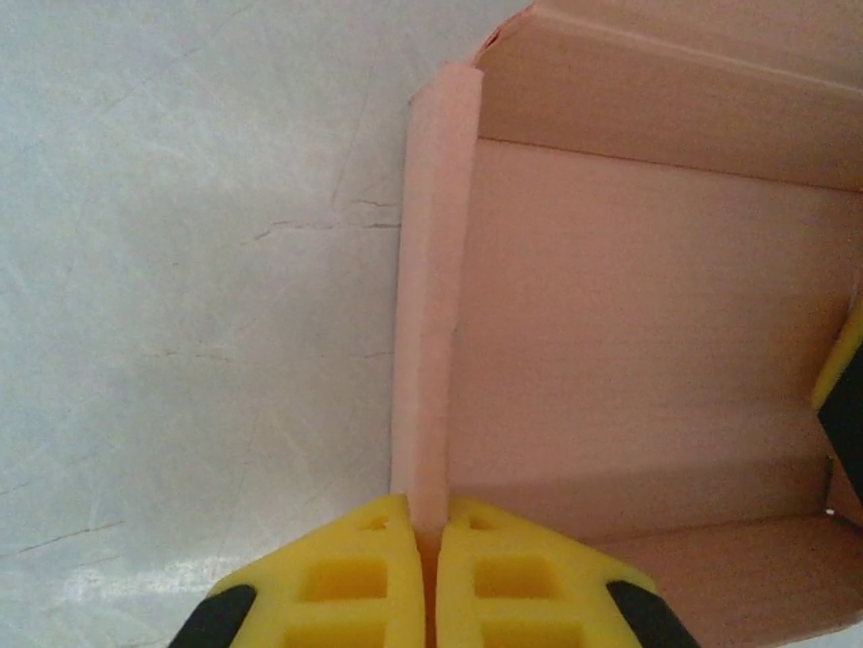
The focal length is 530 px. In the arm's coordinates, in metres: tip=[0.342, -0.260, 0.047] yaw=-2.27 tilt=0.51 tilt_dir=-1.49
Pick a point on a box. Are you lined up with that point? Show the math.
Box: pixel (630, 262)
Going straight down, the gripper lands at: (382, 473)
Offset right in the image ≈ 0.057 m
Offset up in the image ≈ 0.047 m
Image right, in the arm's axes = (cos(yaw), sin(yaw)) = (cos(-2.27), sin(-2.27)) = (-0.644, -0.765)
Image up, in the arm's axes = (-sin(yaw), cos(yaw)) = (0.765, -0.644)
Move = offset right × image right + offset up × image up = 0.057 × (-0.644, -0.765) + 0.047 × (0.765, -0.644) = (-0.001, -0.074) m
New position = tip + move = (0.342, -0.260) + (-0.001, -0.074) = (0.341, -0.334) m
Length of the move = √((-0.001)² + (-0.074)²) = 0.074 m
Lined up (within 0.02 m)? 0.074 ≥ 0.02, so no
